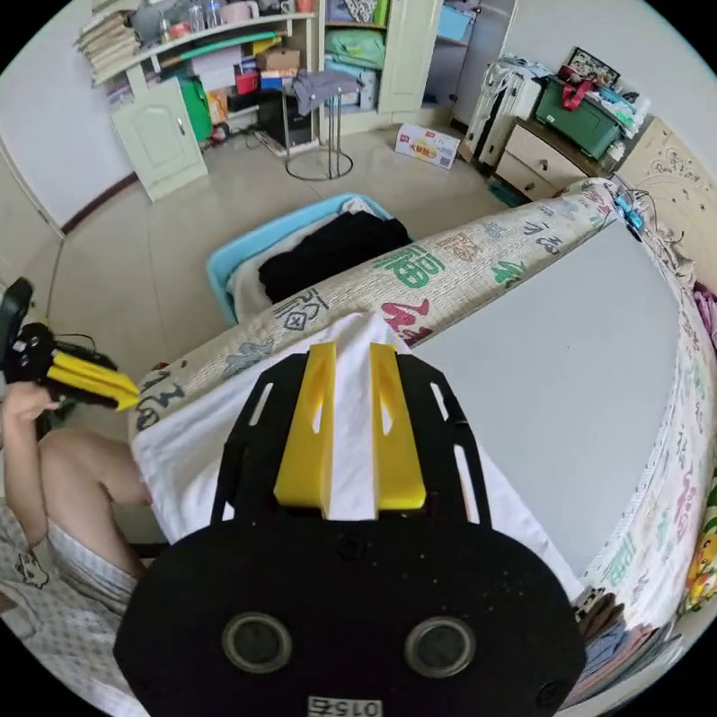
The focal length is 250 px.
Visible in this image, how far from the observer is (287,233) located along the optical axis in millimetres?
897

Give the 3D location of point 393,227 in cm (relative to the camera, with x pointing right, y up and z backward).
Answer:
(12.6, 47.2, -84.4)

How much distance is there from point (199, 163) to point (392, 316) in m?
2.23

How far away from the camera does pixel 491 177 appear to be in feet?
5.27

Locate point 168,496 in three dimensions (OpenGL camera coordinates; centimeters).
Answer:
(-30.4, -22.2, -30.4)

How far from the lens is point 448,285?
0.50 metres

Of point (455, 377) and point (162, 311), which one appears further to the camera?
point (162, 311)

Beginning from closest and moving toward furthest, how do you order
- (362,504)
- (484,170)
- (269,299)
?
1. (362,504)
2. (269,299)
3. (484,170)

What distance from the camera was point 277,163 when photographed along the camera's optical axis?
1.61 m

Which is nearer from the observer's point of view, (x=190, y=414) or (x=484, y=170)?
(x=190, y=414)

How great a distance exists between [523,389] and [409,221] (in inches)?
53.40

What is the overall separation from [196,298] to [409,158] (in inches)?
76.77

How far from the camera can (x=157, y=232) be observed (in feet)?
4.42

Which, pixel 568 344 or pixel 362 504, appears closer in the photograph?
pixel 362 504

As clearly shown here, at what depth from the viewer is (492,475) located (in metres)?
0.34

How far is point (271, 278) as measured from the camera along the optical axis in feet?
2.56

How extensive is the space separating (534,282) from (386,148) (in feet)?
6.78

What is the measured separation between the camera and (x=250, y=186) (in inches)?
59.18

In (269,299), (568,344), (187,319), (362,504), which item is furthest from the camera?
(187,319)

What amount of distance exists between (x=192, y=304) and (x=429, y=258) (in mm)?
1238

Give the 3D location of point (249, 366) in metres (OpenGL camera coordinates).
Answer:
(-0.181, -0.013, -0.397)

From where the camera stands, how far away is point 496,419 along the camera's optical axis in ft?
1.27

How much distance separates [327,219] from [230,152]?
1.87 meters
